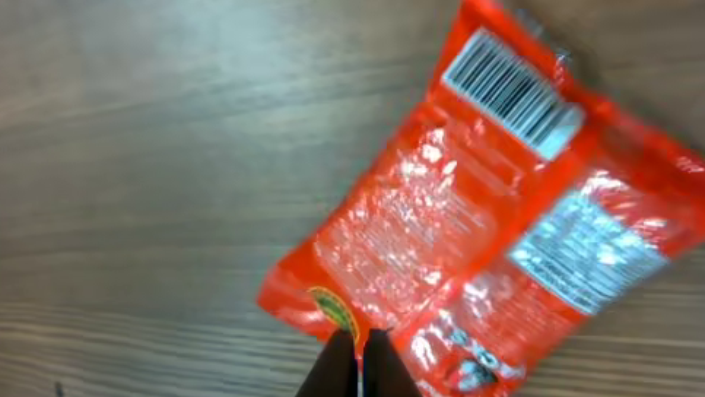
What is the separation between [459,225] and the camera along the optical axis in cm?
16.6

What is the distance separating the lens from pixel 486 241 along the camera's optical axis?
0.163 metres

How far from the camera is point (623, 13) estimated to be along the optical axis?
0.504ft

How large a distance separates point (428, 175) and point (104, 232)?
207 mm

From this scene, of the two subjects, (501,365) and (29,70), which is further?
(29,70)

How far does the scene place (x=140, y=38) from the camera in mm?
234

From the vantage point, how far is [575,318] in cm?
16.0

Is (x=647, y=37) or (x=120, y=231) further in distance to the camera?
(x=120, y=231)

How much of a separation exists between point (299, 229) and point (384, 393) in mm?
161

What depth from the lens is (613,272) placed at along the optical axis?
150mm

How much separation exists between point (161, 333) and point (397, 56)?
0.688 ft

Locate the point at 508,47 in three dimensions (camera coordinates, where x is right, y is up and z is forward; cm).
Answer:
(5.1, 4.9, 15.1)

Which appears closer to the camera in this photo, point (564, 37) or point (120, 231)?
point (564, 37)

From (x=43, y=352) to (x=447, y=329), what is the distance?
0.299m

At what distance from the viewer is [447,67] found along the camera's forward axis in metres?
0.157

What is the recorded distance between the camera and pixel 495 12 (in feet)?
0.515

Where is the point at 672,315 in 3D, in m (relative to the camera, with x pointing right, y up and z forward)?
(0.117, -0.043, 0.172)
